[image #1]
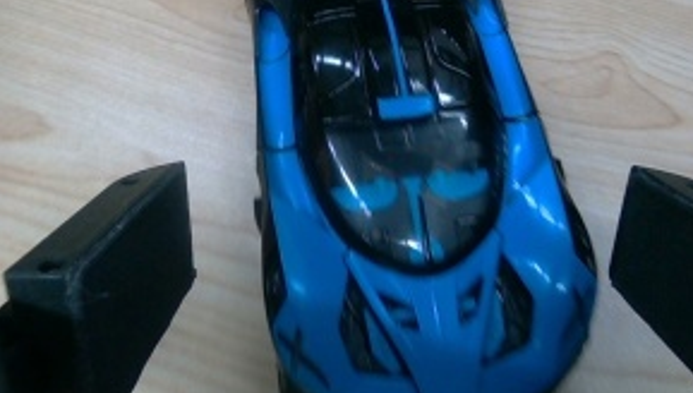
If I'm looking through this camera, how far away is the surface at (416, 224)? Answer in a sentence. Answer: The surface at (416, 224) sits about 10.7 cm away.
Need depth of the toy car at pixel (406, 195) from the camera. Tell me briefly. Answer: 10.9 cm from the camera.
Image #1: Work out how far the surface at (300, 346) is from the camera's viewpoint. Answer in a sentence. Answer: I'd say 10.1 cm.
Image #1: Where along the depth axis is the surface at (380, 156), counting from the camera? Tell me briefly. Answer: Depth: 11.1 cm.
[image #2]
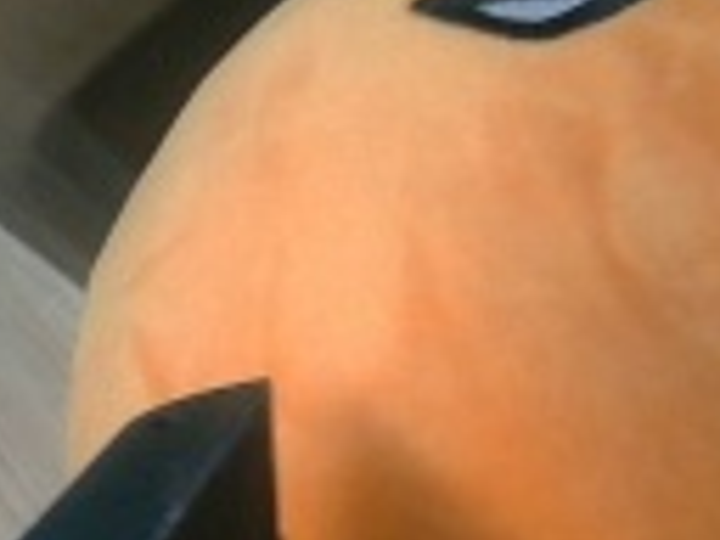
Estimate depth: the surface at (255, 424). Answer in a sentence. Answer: The depth is 9.8 cm.
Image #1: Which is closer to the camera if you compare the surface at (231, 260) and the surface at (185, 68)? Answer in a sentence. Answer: The surface at (231, 260) is in front.
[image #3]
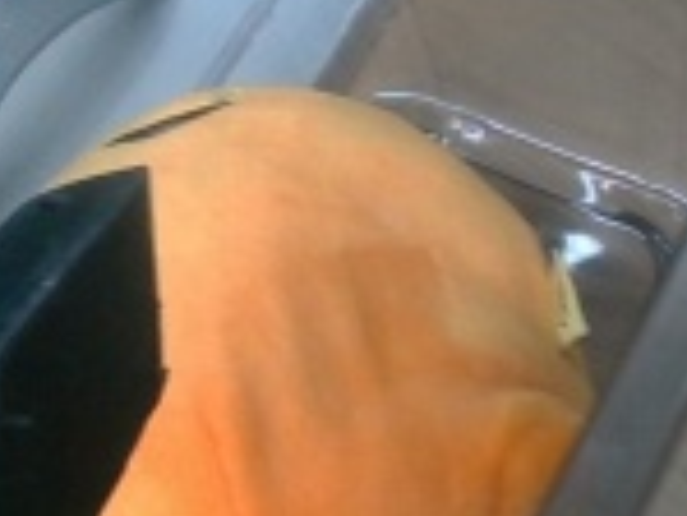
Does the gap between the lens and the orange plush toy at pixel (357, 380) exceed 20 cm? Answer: No
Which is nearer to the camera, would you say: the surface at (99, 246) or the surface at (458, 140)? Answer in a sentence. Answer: The nearer one is the surface at (99, 246).
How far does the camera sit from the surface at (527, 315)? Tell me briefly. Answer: Depth: 17.3 cm.
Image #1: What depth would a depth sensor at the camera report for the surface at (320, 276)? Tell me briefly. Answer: Approximately 10.3 cm.
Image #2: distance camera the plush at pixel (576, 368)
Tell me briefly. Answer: 12.9 cm, roughly.
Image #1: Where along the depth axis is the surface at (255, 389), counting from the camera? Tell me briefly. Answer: Roughly 11.8 cm from the viewpoint.
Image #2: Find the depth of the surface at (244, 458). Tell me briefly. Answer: Close to 9.5 cm.
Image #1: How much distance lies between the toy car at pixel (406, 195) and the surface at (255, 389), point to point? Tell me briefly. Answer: Roughly 5.5 cm in a straight line.
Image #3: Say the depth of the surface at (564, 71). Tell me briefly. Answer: Roughly 25.8 cm from the viewpoint.
